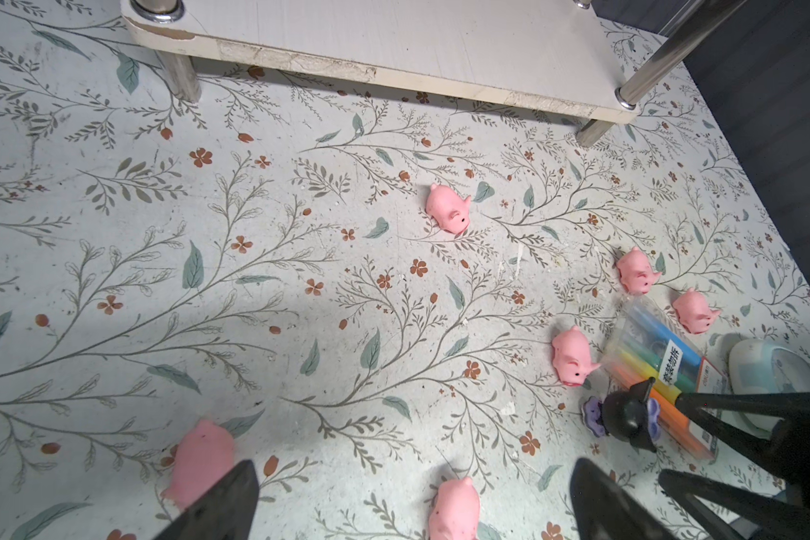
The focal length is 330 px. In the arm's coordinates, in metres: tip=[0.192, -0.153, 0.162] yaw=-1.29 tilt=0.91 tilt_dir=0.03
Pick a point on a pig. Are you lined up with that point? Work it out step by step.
Pig: at (453, 518)
Spot straight below the gripper: (343, 459)
Gap right in the picture ≈ 0.072 m
Gap up in the picture ≈ -0.033 m
Picture right, in the arm's axes = (cos(yaw), sin(yaw)) = (cos(-1.29), sin(-1.29)) = (0.277, -0.961)
Picture up, in the arm's axes = (-sin(yaw), cos(yaw)) = (0.961, 0.277)
Move = gap right · picture right + gap up · picture up = 0.072 · (0.277, -0.961) + (-0.033) · (0.961, 0.277) = (-0.012, -0.078) m
New position = tip + move = (0.192, -0.153) + (-0.012, -0.078) = (0.180, -0.231) m
Length of the move = √((-0.012)² + (-0.078)²) = 0.079 m
Lined up (within 0.02 m)? 0.079 ≥ 0.02, so no
